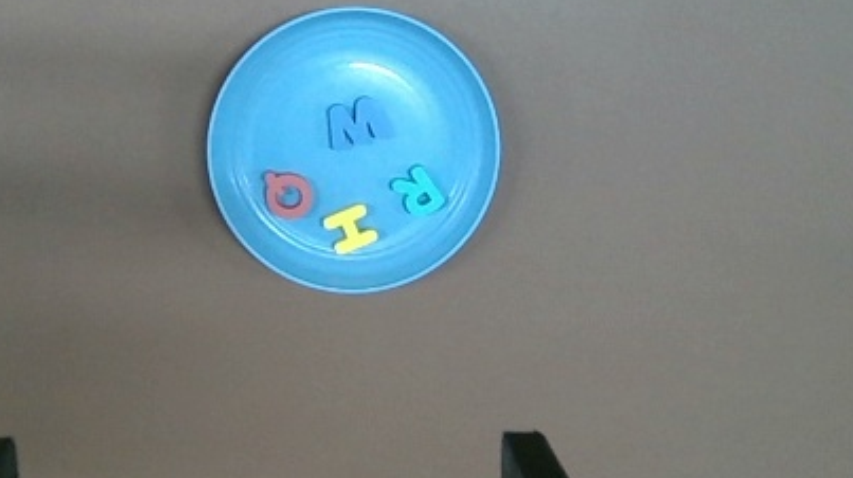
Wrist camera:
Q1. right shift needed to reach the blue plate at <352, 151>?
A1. Yes

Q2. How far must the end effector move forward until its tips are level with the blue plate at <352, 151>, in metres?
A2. 0.409

